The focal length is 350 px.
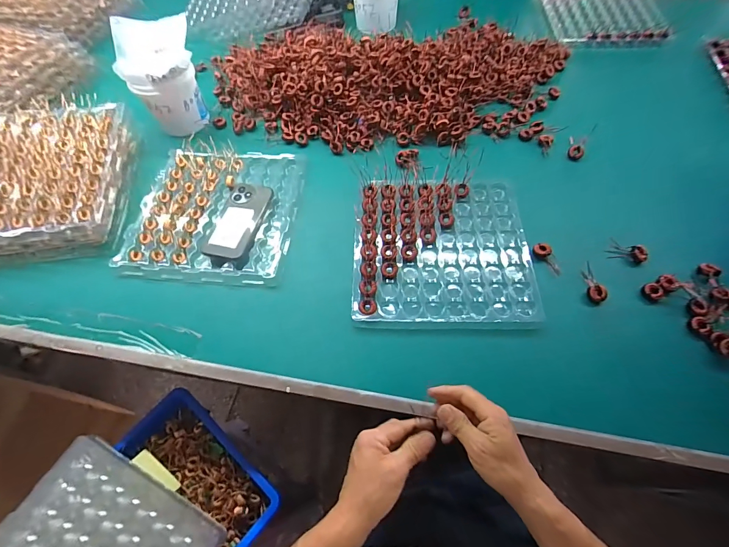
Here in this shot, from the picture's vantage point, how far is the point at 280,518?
86.6 cm

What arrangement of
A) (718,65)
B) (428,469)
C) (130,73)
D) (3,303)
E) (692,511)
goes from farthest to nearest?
(692,511)
(718,65)
(130,73)
(3,303)
(428,469)

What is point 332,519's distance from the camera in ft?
1.202

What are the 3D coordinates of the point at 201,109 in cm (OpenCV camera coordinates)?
(-34.7, -34.7, 75.1)

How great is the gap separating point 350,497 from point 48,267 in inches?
24.59

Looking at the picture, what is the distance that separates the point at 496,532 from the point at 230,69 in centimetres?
102.1

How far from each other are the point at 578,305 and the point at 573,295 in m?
0.018

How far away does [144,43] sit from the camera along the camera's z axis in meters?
0.637

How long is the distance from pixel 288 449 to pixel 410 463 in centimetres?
79.2

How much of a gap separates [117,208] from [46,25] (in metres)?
0.598

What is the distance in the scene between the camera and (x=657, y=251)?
0.789 metres

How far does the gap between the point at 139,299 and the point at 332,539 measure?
45.4 cm

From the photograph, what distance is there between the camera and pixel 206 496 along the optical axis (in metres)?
0.596

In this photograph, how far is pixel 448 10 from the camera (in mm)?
893

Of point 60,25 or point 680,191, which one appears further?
point 60,25

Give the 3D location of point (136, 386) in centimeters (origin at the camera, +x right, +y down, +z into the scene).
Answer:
(-75.1, 37.3, 116.9)

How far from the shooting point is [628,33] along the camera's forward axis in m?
0.827

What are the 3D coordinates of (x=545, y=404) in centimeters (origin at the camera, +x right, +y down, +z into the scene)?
(32.7, 23.6, 63.9)

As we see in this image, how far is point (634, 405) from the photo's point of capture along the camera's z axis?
53.4 cm

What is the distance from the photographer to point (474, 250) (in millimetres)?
583

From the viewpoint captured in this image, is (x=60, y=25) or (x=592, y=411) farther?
(x=60, y=25)

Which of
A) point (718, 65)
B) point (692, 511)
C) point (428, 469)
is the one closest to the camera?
point (428, 469)

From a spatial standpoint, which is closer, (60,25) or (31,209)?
(31,209)
